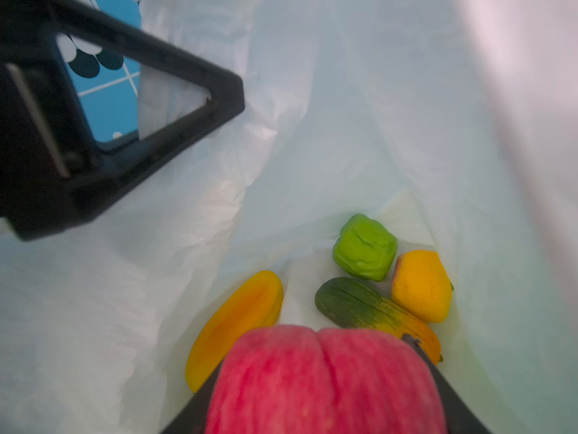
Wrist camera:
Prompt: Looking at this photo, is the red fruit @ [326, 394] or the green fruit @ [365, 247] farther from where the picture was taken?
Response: The green fruit

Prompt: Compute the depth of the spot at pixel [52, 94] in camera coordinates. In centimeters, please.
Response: About 8.0 centimeters

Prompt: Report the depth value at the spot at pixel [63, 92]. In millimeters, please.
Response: About 81 millimeters

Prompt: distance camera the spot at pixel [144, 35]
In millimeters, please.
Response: About 89 millimeters

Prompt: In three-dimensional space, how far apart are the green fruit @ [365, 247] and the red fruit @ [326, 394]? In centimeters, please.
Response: About 21.8 centimeters

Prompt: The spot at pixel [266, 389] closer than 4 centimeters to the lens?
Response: No

